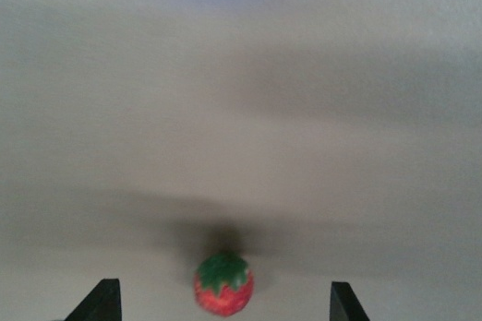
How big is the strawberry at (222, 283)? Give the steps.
Actual size ≈ 3.1 cm
Opposite edges: (209, 311), (237, 255)
Size in the image = √((237 − 209)² + (311 − 255)²) = 63 px
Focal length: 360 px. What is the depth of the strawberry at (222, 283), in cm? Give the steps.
Distance from the camera = focal length × actual size ÷ size in the image = 360 × 3.1 ÷ 63 = 17.7 cm
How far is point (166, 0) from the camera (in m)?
0.151
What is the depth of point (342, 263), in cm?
20.4
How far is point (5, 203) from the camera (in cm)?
19.1
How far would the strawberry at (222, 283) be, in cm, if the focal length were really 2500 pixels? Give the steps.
Distance from the camera = focal length × actual size ÷ size in the image = 2500 × 3.1 ÷ 63 = 123.0 cm
